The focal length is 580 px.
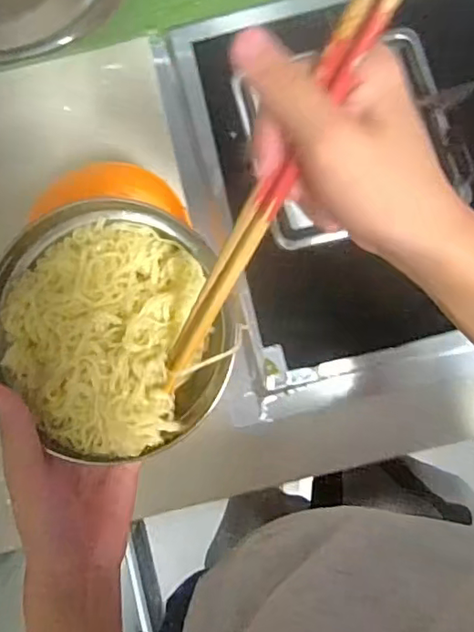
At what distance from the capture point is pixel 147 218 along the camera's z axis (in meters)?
0.332

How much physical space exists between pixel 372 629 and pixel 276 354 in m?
0.276

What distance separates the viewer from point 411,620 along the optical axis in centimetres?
35.5

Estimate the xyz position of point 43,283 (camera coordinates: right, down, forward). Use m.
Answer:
(-0.117, -0.022, 0.330)

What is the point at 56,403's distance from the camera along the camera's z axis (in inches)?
12.45

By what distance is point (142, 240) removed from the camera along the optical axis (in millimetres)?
338

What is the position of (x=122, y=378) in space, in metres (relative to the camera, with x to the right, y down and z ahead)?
(-0.065, 0.031, 0.314)

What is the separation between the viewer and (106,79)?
0.619 meters

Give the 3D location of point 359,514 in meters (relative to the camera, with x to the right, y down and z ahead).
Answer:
(0.090, 0.148, 0.470)

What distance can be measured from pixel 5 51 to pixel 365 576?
0.643 m

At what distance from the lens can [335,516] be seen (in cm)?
46.5

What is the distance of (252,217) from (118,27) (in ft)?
1.703

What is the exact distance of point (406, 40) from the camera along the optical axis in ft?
1.993

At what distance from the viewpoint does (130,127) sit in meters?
0.646

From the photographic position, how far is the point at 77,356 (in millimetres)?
317
